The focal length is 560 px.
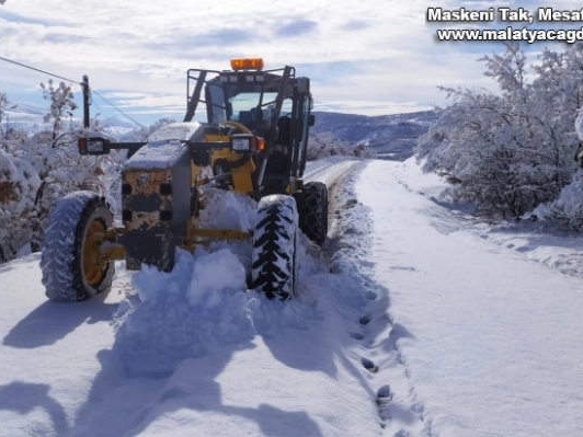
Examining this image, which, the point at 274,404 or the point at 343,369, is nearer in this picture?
the point at 274,404

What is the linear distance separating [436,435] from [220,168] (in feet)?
14.4

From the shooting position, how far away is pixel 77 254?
4.96m

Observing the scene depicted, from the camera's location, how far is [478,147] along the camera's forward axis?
524 inches

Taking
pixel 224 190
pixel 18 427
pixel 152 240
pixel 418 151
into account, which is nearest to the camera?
pixel 18 427

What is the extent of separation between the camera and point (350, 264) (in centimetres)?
738

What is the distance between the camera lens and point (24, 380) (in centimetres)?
333

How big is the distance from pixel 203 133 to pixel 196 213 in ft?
3.01

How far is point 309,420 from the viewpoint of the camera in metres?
3.02

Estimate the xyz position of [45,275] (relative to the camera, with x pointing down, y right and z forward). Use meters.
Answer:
(0.52, -2.23, 5.00)

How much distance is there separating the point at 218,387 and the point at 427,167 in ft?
46.0

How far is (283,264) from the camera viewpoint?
4.79 meters

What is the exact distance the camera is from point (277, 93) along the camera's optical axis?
761cm

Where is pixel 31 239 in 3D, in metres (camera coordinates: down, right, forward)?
(0.48, -5.98, 12.65)

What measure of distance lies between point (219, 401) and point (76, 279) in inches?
95.3

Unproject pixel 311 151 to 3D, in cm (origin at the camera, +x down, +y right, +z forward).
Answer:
(-675, 203, 5648)

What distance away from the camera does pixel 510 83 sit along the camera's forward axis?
1373cm

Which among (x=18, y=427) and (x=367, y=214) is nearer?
(x=18, y=427)

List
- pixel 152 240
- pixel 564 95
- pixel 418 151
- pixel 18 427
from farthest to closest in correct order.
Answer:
pixel 418 151 > pixel 564 95 > pixel 152 240 > pixel 18 427

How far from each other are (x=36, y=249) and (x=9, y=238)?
74cm

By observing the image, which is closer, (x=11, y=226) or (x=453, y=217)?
(x=11, y=226)

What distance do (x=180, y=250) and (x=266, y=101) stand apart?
364cm

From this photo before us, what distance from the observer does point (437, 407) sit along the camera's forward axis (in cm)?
337
